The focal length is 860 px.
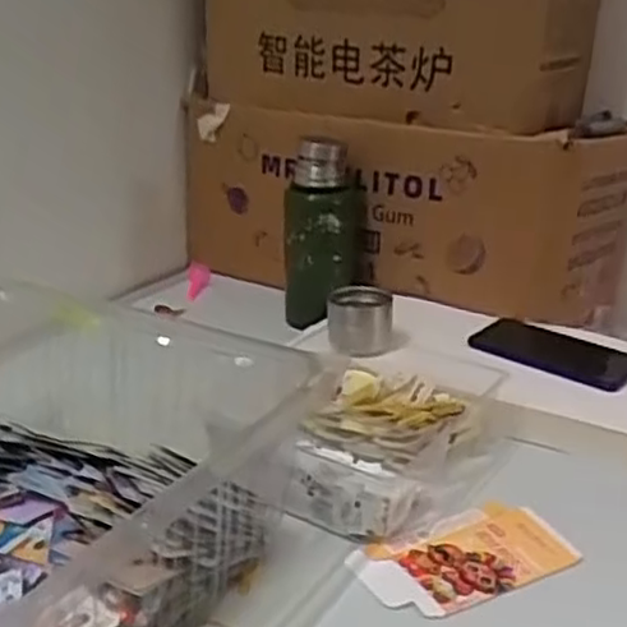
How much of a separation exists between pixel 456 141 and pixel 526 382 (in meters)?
0.302

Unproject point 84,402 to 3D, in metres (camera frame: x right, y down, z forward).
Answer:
(-0.206, 0.081, 0.777)

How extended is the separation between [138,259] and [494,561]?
0.874 meters

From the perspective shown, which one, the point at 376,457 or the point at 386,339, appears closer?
the point at 376,457

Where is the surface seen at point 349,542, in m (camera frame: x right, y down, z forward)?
(0.026, 0.165, 0.613)

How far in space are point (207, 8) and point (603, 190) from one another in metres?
0.536

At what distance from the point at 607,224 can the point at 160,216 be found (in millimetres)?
628

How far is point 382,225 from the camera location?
3.449 ft

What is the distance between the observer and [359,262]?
3.541ft

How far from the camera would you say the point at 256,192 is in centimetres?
114.4

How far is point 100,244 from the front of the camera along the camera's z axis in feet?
4.374

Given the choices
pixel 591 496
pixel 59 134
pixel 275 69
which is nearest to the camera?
pixel 591 496

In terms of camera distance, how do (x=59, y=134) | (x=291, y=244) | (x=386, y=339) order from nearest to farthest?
(x=386, y=339) < (x=291, y=244) < (x=59, y=134)

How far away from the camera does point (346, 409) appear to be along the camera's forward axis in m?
0.751

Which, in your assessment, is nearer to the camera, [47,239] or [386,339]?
[386,339]

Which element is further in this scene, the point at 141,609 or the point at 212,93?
the point at 212,93

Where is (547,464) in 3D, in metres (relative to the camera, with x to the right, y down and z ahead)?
(0.204, 0.131, 0.742)

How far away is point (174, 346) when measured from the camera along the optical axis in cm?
64.4

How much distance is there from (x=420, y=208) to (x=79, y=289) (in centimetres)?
63.1

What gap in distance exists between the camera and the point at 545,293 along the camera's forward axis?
1.114 m

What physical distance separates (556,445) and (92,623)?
446 millimetres

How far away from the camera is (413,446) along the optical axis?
71.2cm

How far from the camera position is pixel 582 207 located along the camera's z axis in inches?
39.77
